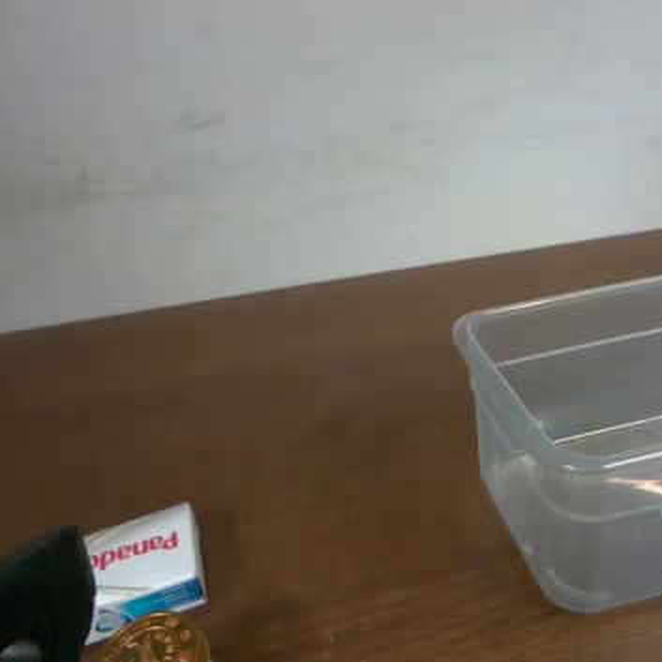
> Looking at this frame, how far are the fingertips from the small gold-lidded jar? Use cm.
17.1 centimeters from the fingertips.
